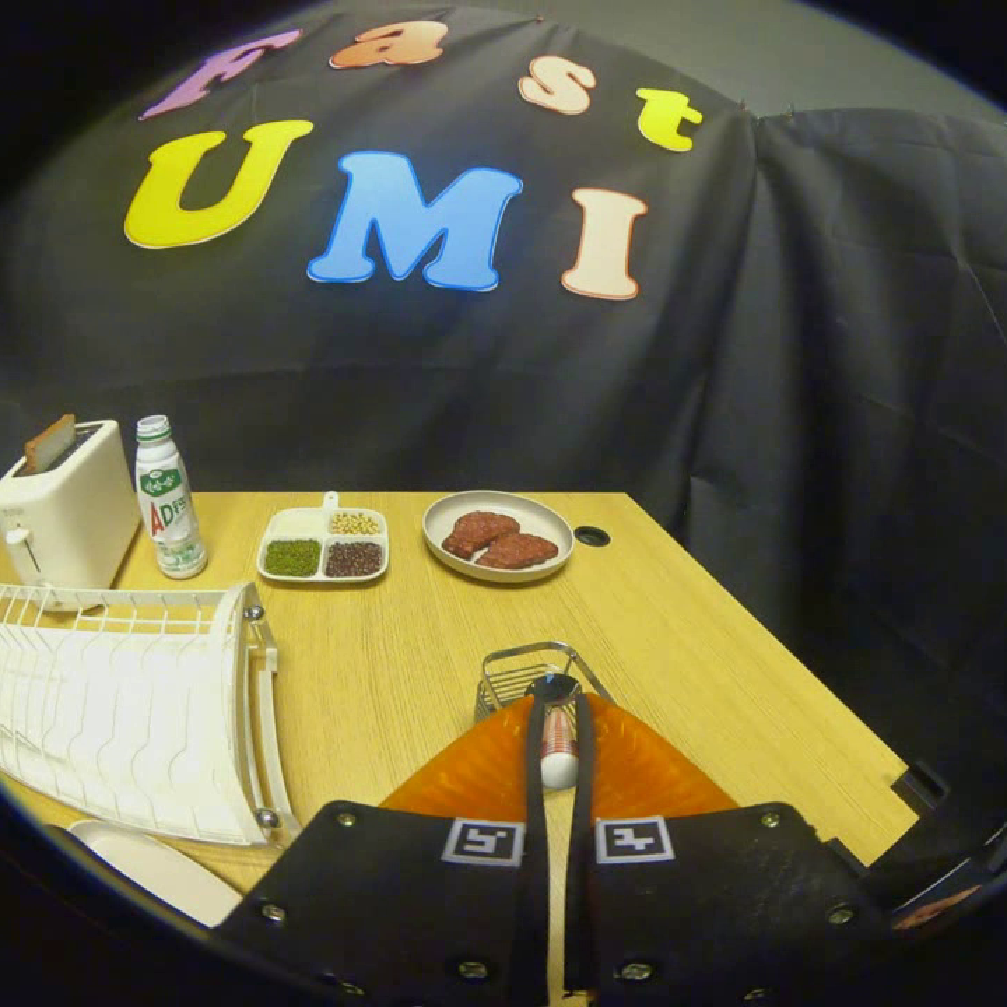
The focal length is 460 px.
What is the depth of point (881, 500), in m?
0.689
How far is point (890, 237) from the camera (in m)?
0.553
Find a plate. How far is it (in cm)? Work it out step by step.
Pixel: (540, 522)
Edges: (425, 537), (574, 537)
Size in pixels = 574 − 425 = 149 px
Real size ≈ 19.4 cm
Depth = focal length × real size ÷ size in pixels = 460 × 19.4 ÷ 149 = 59.9 cm
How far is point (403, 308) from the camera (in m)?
0.664
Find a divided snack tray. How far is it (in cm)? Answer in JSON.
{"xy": [305, 522], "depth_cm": 51.1}
